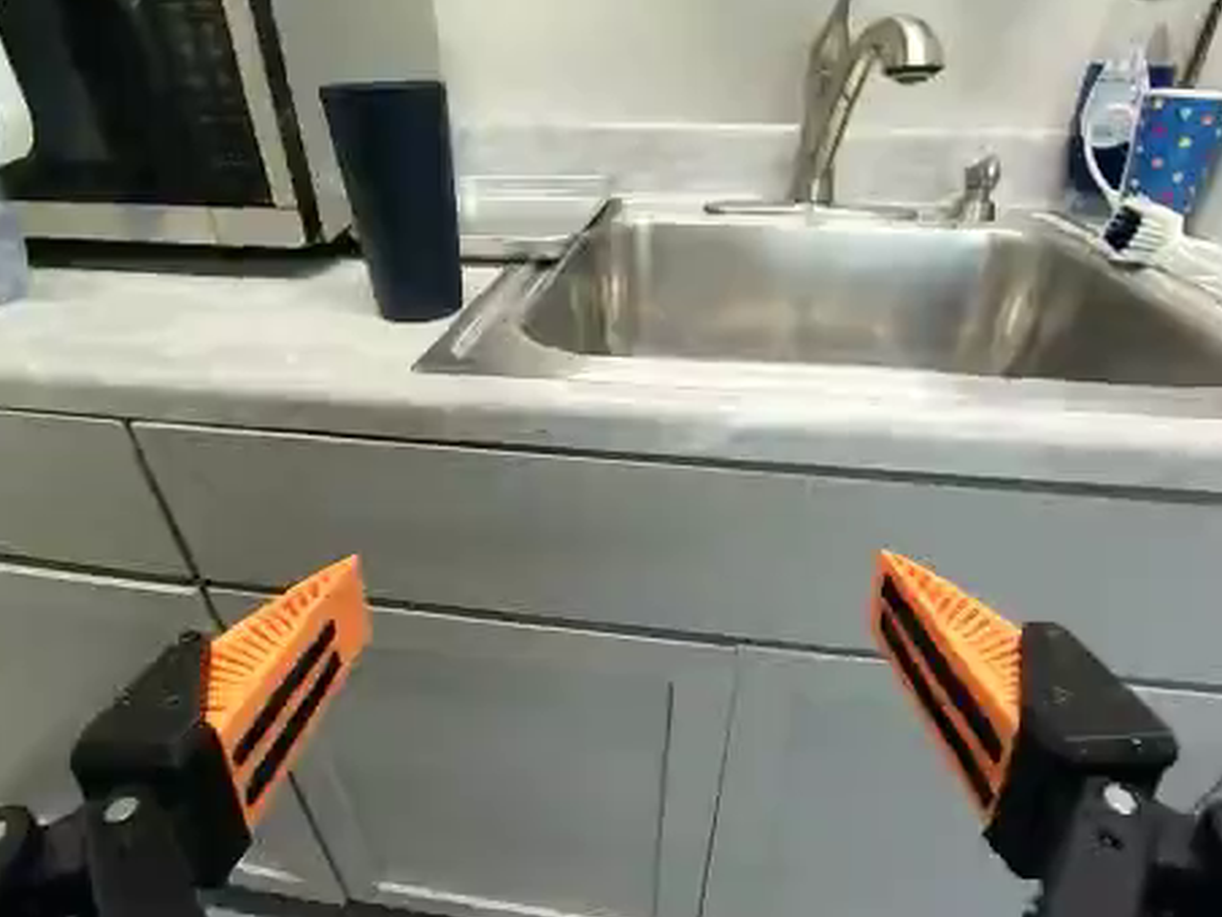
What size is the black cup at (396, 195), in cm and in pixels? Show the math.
Physical size ≈ 16.7 cm
Edges: (380, 81), (414, 319)
Size in the image = sqrt((414 - 380)^2 + (319 - 81)^2) = 240 px
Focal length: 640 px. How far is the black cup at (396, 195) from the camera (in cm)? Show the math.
Distance from the camera = focal length * physical size / size in the image = 640 * 16.7 / 240 = 44.5 cm
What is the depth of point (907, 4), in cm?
76.2
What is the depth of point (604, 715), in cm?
51.3
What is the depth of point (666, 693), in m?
0.490
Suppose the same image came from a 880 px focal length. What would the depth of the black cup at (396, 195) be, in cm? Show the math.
Distance from the camera = focal length * physical size / size in the image = 880 * 16.7 / 240 = 61.2 cm
